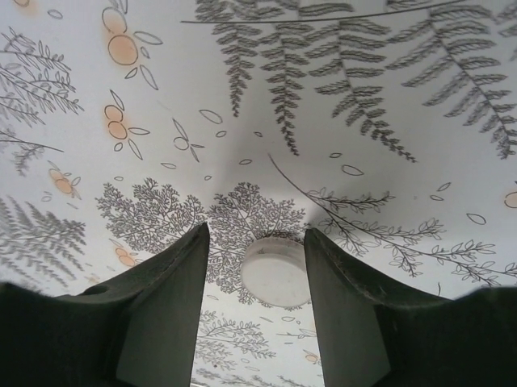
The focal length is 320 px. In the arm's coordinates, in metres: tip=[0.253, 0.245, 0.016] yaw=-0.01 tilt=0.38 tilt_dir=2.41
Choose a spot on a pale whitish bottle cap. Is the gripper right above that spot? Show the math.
Pale whitish bottle cap: pixel (275, 272)
Spot straight below the gripper: (260, 224)
Error right in the picture ≈ 0.011 m
Error up in the picture ≈ -0.021 m
Picture right, in the arm's axes = (cos(yaw), sin(yaw)) = (cos(-0.01), sin(-0.01)) = (1.000, -0.010)
Picture up, in the arm's axes = (-sin(yaw), cos(yaw)) = (0.010, 1.000)
Move = error right × picture right + error up × picture up = 0.011 × (1.000, -0.010) + (-0.021) × (0.010, 1.000) = (0.011, -0.021) m
Target = tip + move = (0.253, 0.245) + (0.011, -0.021) = (0.264, 0.224) m
Distance to move = √(0.011² + (-0.021)²) = 0.024 m
Lined up (within 0.02 m)? 0.024 ≥ 0.02, so no
